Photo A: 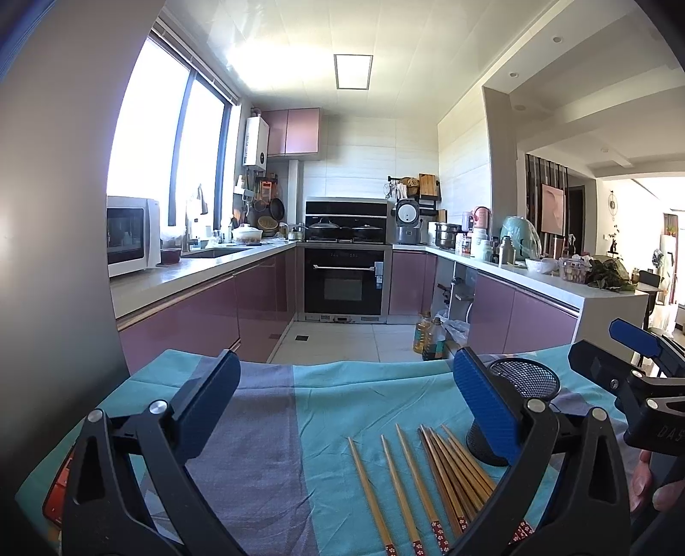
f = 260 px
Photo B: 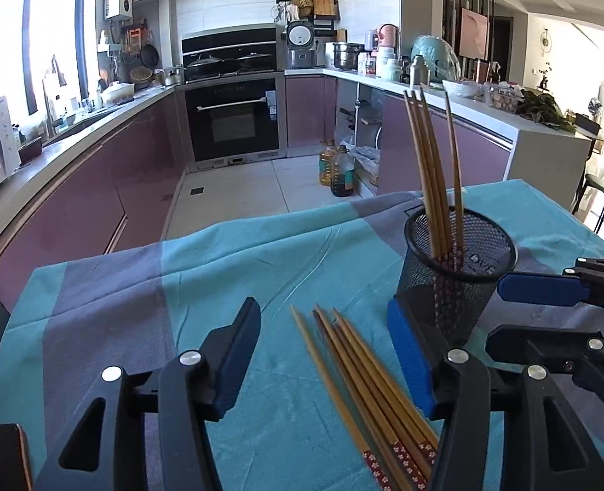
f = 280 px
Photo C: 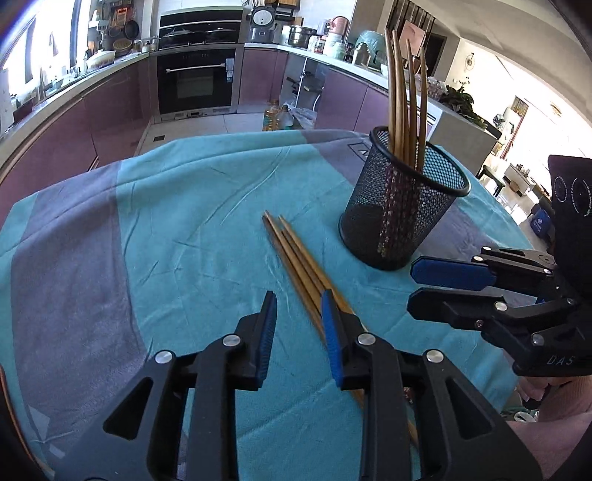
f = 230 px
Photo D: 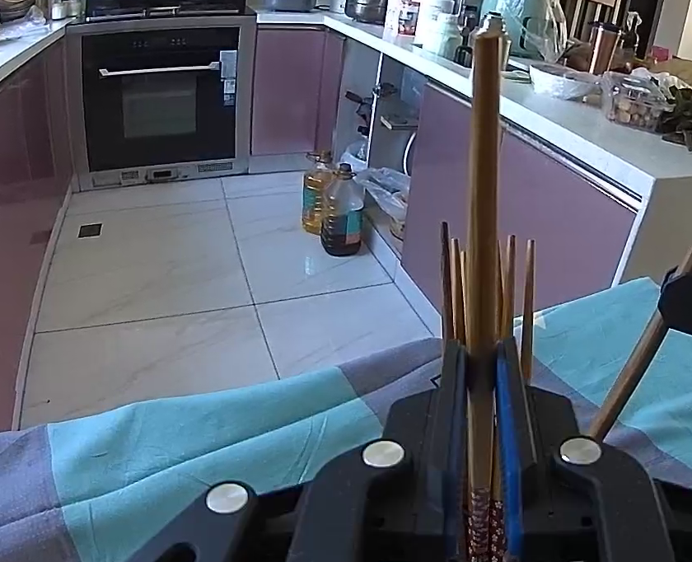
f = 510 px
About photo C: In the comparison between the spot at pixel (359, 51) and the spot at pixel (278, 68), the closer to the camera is the spot at pixel (359, 51).
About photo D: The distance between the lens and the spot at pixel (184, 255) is 1.89 m.
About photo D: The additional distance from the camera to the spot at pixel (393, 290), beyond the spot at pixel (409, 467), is 1.71 m.
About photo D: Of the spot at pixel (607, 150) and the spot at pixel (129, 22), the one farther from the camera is the spot at pixel (129, 22).
